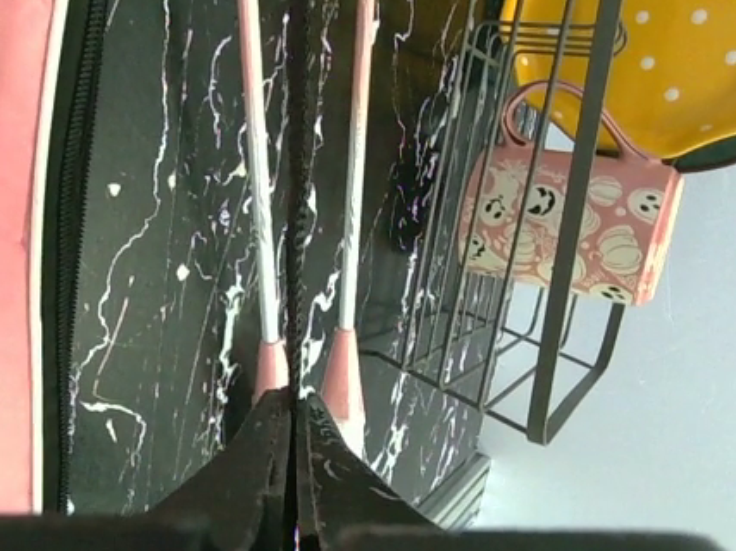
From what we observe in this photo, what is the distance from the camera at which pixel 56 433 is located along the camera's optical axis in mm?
212

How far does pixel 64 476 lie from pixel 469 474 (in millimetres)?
614

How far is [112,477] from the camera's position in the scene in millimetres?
242

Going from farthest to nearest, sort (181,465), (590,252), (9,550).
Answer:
(590,252)
(181,465)
(9,550)

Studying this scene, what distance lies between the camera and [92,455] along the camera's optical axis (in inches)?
9.06

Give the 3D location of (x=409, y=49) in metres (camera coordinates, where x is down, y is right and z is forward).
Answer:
(-0.124, 0.022, 0.380)

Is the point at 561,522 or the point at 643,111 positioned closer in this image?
the point at 643,111

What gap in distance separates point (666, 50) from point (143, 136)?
35.5 cm

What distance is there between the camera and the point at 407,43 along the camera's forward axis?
1.236 ft

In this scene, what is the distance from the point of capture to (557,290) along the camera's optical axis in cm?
35.0

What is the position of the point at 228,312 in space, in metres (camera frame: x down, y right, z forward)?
(0.016, -0.060, 0.285)

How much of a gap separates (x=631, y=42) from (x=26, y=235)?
15.79 inches

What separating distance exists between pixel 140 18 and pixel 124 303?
9.4 cm

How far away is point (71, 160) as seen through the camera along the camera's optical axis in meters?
0.196

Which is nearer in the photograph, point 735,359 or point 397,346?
point 397,346

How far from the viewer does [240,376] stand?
0.305m

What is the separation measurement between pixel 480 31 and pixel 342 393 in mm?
269

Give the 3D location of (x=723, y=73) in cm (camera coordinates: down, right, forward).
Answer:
(-12.1, 21.2, 43.3)

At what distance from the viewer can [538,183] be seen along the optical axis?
422mm

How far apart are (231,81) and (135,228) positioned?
70 millimetres

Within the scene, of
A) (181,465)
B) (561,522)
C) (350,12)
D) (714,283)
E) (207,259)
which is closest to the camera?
(181,465)

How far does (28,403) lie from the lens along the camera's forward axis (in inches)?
7.70

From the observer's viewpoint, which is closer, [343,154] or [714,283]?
[343,154]
